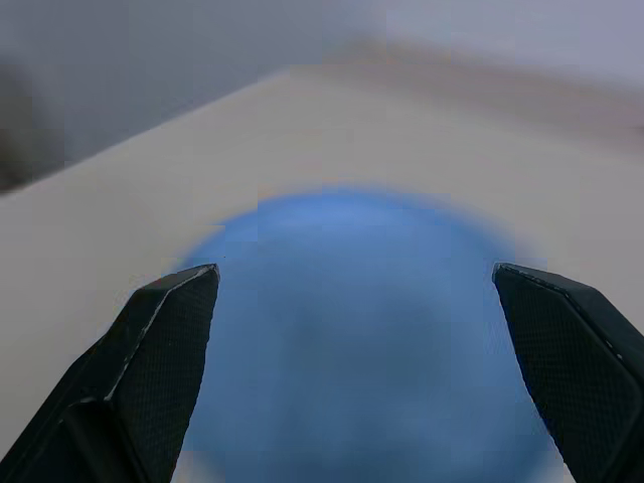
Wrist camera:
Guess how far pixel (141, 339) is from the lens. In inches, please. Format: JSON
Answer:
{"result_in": 2.5}
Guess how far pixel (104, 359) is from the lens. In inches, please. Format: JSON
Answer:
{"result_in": 2.4}
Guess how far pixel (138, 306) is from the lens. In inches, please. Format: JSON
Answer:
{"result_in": 2.8}
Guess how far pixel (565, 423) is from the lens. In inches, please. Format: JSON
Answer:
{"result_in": 2.9}
